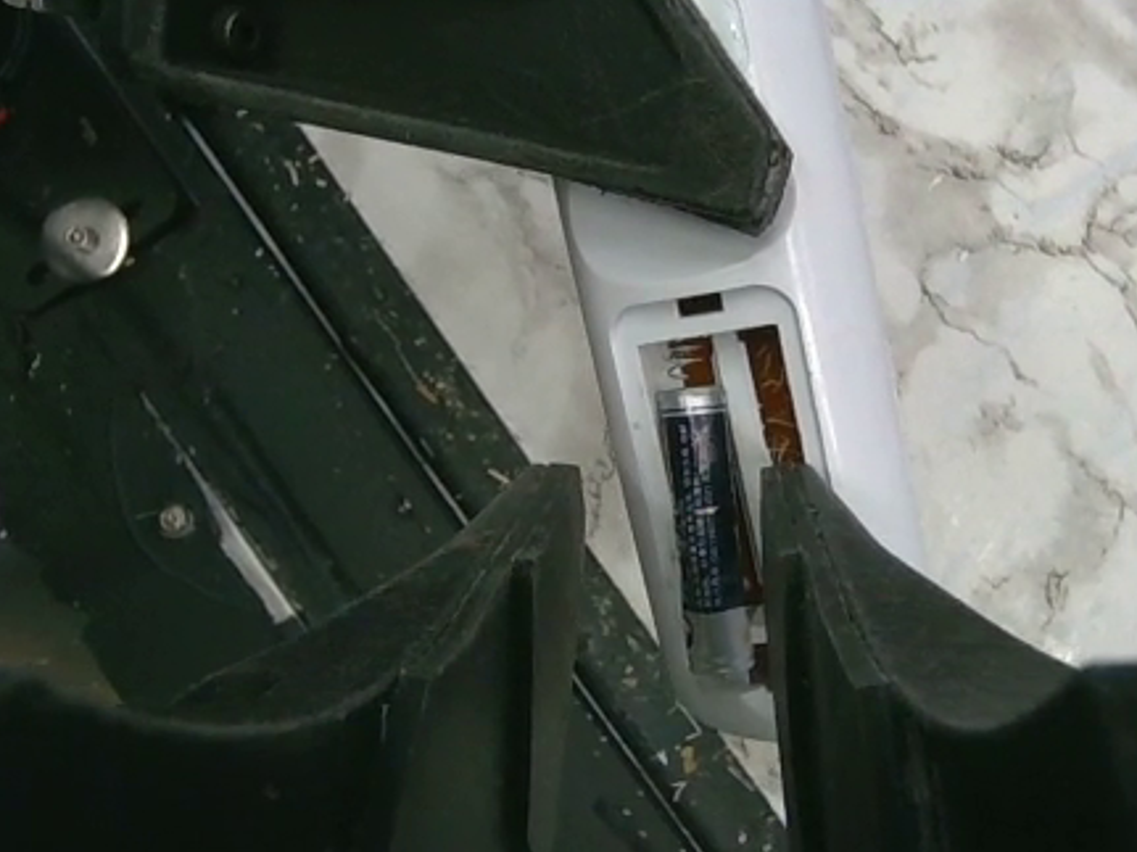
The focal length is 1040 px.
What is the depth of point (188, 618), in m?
0.34
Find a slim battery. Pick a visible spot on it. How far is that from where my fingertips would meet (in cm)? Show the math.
Where the fingertips would meet: pixel (671, 488), depth ≈ 14.9 cm
Slim battery: pixel (710, 518), depth ≈ 15.1 cm
Forward = object depth - fingertip depth = 15.1 - 14.9 = 0.2 cm
Right of the fingertips ≈ 0.6 cm
Down from the fingertips ≈ 0.5 cm
Distance = √(forward² + right² + down²) = √(0.2² + 0.6² + 0.5²) = 0.8 cm
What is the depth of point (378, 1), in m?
0.14
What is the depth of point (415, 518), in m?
0.35
